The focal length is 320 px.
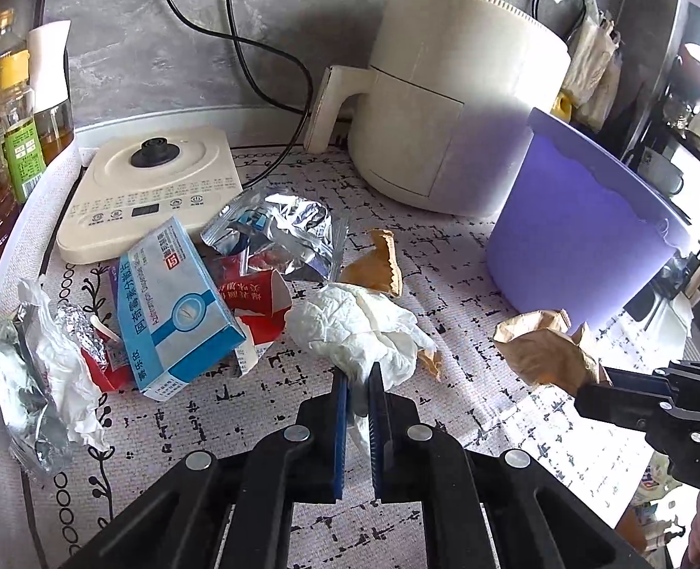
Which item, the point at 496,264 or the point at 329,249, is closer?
the point at 329,249

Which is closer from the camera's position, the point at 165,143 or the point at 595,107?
the point at 165,143

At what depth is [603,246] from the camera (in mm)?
173

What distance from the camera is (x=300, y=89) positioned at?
1.241 ft

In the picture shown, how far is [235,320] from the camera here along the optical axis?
0.17 metres

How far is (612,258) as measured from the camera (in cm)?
17.2

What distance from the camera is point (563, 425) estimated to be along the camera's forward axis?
7.41 inches

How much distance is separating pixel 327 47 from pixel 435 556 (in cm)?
48.5

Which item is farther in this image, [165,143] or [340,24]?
[340,24]

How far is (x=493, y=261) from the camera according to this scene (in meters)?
0.28

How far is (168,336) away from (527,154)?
0.30 meters

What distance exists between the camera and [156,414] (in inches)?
5.54

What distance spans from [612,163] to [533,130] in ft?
0.26

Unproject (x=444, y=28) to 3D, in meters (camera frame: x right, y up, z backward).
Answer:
(0.083, 0.229, -0.205)

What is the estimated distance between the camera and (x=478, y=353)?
222 millimetres

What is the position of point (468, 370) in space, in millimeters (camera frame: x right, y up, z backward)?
(85, -61, -211)

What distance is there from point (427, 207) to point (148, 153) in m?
0.31

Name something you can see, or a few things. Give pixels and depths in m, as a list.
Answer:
- silver foil pouch [282, 231]: 0.218 m
- crumpled white tissue [360, 331]: 0.121 m
- red carton [257, 303]: 0.185 m
- cream air fryer [458, 101]: 0.248 m
